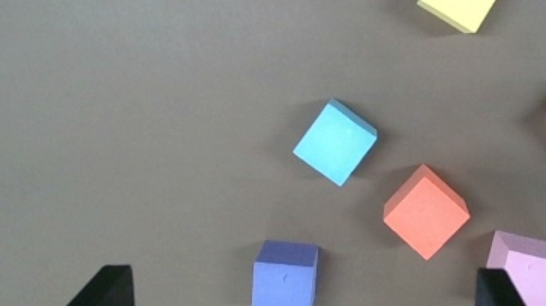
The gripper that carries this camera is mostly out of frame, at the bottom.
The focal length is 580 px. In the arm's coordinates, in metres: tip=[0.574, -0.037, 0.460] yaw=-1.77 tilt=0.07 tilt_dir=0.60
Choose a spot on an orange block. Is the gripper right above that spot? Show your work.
Orange block: pixel (423, 213)
Where the gripper would land: (352, 128)
Gap right in the picture ~ 0.068 m
Gap up in the picture ~ -0.085 m
Picture right, in the arm's axes = (cos(yaw), sin(yaw)) = (cos(-1.77), sin(-1.77)) = (-0.198, -0.980)
Picture up, in the arm's axes = (-sin(yaw), cos(yaw)) = (0.980, -0.198)
Move = gap right * picture right + gap up * picture up = 0.068 * (-0.198, -0.980) + (-0.085) * (0.980, -0.198) = (-0.097, -0.050) m
New position = tip + move = (0.574, -0.037) + (-0.097, -0.050) = (0.477, -0.087) m
Length of the move = sqrt((-0.097)**2 + (-0.050)**2) = 0.109 m
Lined up (within 0.02 m)? 0.109 >= 0.02, so no
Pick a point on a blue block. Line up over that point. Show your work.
Blue block: pixel (338, 141)
Where the gripper would land: (352, 128)
Gap right in the picture ~ -0.015 m
Gap up in the picture ~ -0.013 m
Picture right, in the arm's axes = (cos(yaw), sin(yaw)) = (cos(-1.77), sin(-1.77)) = (-0.198, -0.980)
Picture up, in the arm's axes = (-sin(yaw), cos(yaw)) = (0.980, -0.198)
Move = gap right * picture right + gap up * picture up = -0.015 * (-0.198, -0.980) + (-0.013) * (0.980, -0.198) = (-0.010, 0.017) m
New position = tip + move = (0.574, -0.037) + (-0.010, 0.017) = (0.564, -0.020) m
Length of the move = sqrt((-0.010)**2 + 0.017**2) = 0.01972 m
Lined up already (within 0.02 m)? 0.01972 < 0.02, so yes
